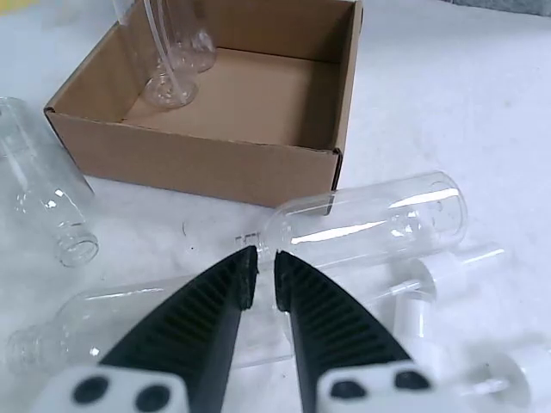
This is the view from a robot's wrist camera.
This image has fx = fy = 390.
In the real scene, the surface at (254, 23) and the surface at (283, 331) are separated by 23.0cm, point to point.
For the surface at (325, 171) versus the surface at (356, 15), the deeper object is the surface at (356, 15).
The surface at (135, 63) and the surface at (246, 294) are 20.4cm apart.
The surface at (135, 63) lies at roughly 26.3cm from the camera.
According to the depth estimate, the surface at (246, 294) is 12.8cm from the camera.
